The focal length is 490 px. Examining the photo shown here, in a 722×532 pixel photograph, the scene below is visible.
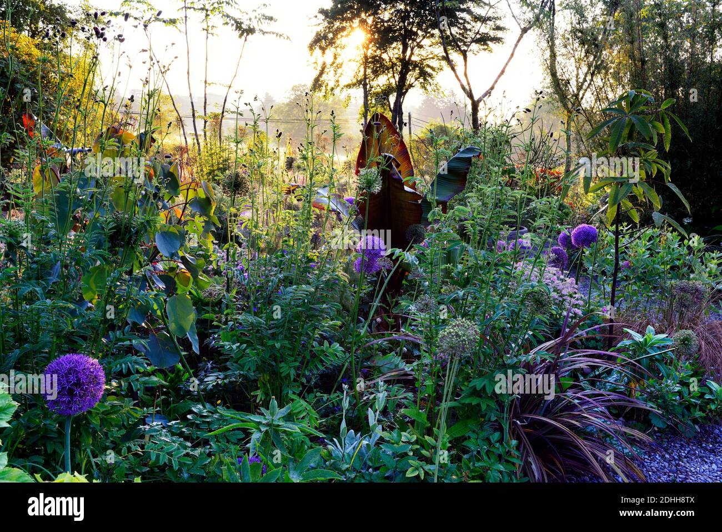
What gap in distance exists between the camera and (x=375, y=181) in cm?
245

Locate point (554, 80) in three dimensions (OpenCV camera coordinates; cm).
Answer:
(424, -407, 1066)

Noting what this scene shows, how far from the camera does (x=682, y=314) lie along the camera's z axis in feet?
12.3

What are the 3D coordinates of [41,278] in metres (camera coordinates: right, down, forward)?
(-1.29, 0.05, 1.96)

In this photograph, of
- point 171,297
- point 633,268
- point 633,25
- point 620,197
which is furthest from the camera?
point 633,25

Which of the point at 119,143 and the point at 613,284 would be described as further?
the point at 613,284

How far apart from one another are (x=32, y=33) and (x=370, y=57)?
39.7 feet

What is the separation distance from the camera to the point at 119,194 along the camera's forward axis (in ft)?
7.43

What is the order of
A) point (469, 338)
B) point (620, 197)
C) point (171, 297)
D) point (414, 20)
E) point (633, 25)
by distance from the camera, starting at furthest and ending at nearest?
point (414, 20), point (633, 25), point (620, 197), point (171, 297), point (469, 338)

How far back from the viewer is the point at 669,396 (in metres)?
2.64

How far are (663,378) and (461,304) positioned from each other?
1432 mm

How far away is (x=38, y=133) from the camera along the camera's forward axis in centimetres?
211

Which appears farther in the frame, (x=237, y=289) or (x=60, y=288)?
(x=237, y=289)

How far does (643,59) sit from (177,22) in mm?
10579

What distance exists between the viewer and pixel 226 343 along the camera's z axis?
228 cm

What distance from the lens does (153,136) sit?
2.73 meters

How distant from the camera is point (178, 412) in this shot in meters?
2.36

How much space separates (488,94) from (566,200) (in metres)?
5.24

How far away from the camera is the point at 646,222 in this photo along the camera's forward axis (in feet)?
25.5

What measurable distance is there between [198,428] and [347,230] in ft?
4.21

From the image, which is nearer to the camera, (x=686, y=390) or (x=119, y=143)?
(x=119, y=143)

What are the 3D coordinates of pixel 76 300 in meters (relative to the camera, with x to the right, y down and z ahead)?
(-1.20, 0.15, 2.06)

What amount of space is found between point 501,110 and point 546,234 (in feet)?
3.89
